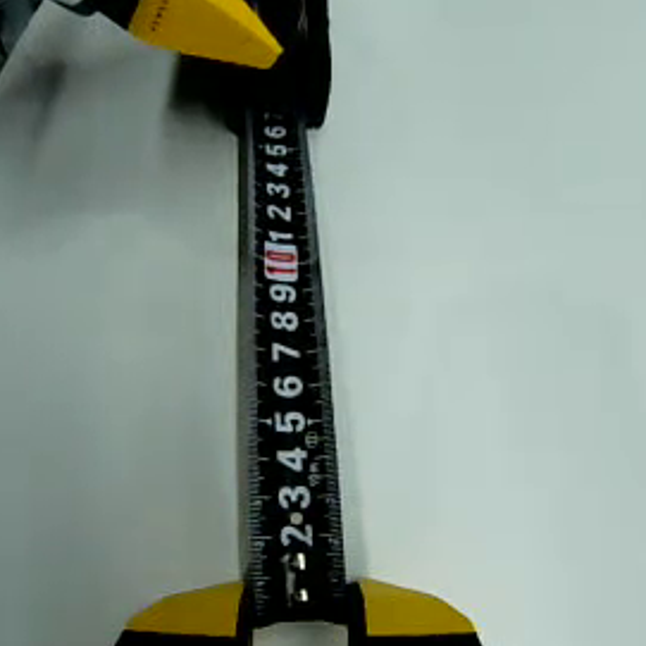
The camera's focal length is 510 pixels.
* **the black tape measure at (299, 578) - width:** 2 cm.
